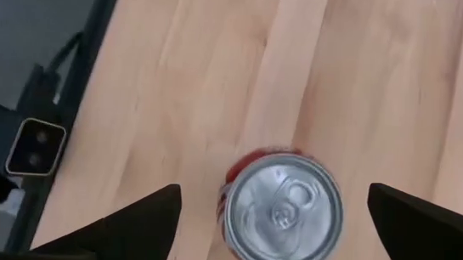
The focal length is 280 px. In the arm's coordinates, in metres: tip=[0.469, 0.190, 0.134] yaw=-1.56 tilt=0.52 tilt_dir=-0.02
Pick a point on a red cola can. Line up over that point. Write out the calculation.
Red cola can: at (281, 214)
Spot straight below the gripper: (274, 192)
Offset right in the picture: about 0.003 m
Offset up in the picture: about -0.009 m
Picture right, in the arm's axes = (cos(yaw), sin(yaw)) = (cos(-1.56), sin(-1.56)) = (0.011, -1.000)
Picture up, in the arm's axes = (-sin(yaw), cos(yaw)) = (1.000, 0.011)
Move = offset right * picture right + offset up * picture up = 0.003 * (0.011, -1.000) + (-0.009) * (1.000, 0.011) = (-0.009, -0.003) m
Target = tip + move = (0.469, 0.190) + (-0.009, -0.003) = (0.460, 0.187) m
Length of the move = sqrt((-0.009)^2 + (-0.003)^2) = 0.009 m
Lined up before the move (within 0.02 m)? 0.009 < 0.02, so yes
